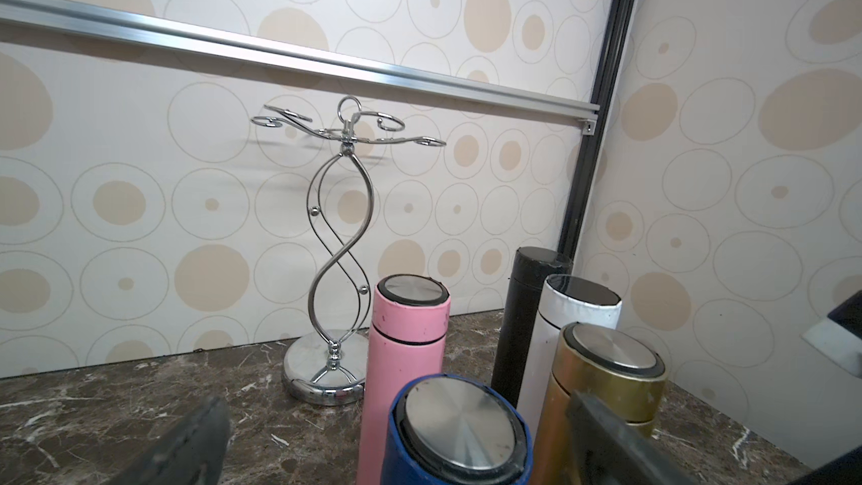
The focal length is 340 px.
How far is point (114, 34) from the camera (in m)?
0.395
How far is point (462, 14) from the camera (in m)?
0.589
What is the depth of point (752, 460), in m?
0.437
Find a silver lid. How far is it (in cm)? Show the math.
Position in the image: (458, 419)
Edge pixels: (406, 399), (514, 447)
Apparent size = sqrt((514 - 406)^2 + (447 - 399)^2) = 118 px
Physical size: about 4.9 cm
Distance from the camera = focal length * physical size / apparent size = 340 * 4.9 / 118 = 14.1 cm
